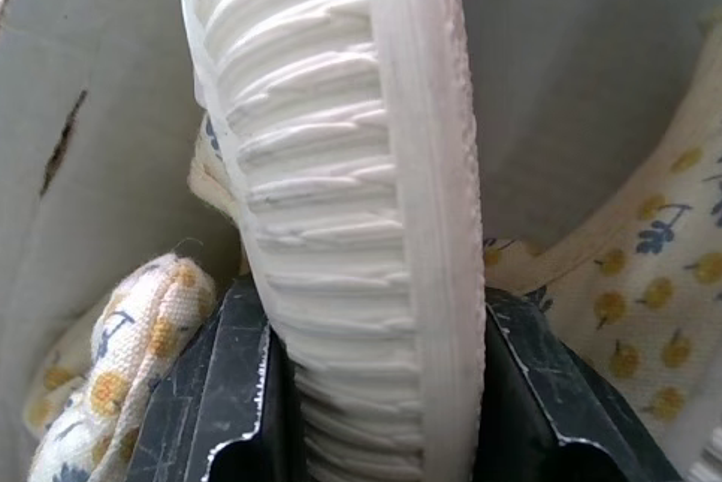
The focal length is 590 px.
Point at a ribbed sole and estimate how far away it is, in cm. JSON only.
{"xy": [325, 21], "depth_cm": 5.5}
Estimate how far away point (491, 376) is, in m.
0.068
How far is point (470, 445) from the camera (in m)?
0.067
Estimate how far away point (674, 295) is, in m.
0.080
